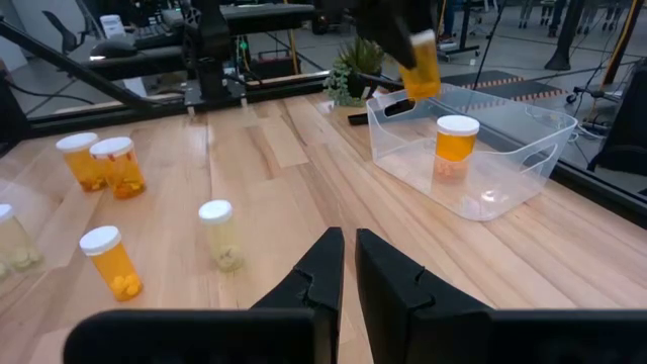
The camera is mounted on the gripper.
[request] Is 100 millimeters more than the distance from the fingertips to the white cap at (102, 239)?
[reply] Nope
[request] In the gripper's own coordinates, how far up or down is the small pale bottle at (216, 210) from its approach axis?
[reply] It's 0.062 meters down in the gripper's frame.
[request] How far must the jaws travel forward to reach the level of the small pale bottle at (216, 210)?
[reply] Something like 0.153 meters.
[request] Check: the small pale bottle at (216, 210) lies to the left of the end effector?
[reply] Yep
